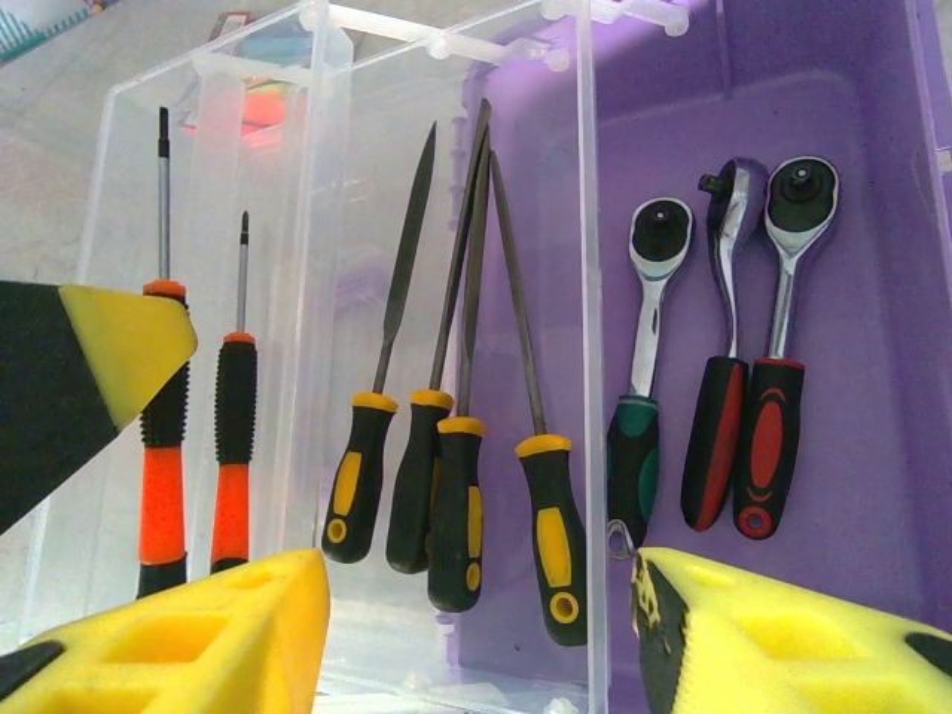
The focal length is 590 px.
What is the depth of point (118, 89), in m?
0.25
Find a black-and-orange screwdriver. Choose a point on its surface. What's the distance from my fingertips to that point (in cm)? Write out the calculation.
Where the fingertips would meet: at (478, 579), depth ~ 9.3 cm
Black-and-orange screwdriver: at (235, 386), depth ~ 20.4 cm
Ahead = object depth - fingertip depth = 20.4 - 9.3 = 11.1 cm
Right of the fingertips ~ -8.3 cm
Down from the fingertips ~ -2.6 cm
Distance = sqrt(ahead**2 + right**2 + down**2) = sqrt(11.1**2 + (-8.3)**2 + (-2.6)**2) = 14.1 cm
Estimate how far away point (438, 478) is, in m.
0.20
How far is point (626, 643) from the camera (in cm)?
23.5
